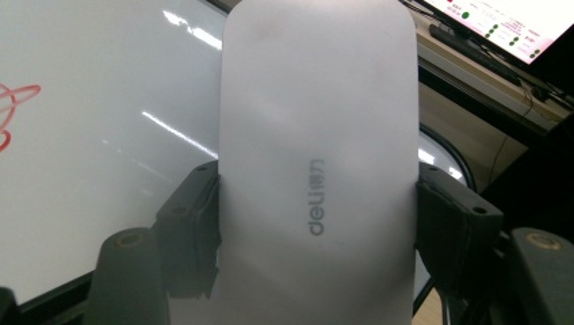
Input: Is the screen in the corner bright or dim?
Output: Bright, partly washed out
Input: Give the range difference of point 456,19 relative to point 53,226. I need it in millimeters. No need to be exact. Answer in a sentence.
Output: Subtracting the depth of point 53,226 from that of point 456,19 gives 1157 mm.
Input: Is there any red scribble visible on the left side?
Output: Yes, there is.
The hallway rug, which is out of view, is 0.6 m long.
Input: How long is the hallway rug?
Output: 0.6 m
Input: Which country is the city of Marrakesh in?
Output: Marrakesh is in Morocco.
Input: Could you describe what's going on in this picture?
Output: A dark gripper has its two jaws on either side of a pale, rounded oblong object with the word "deli" on it. Behind it is a glossy white surface with a red squiggle and streaks of reflected light. A lit screen sits on a desk at the upper right.
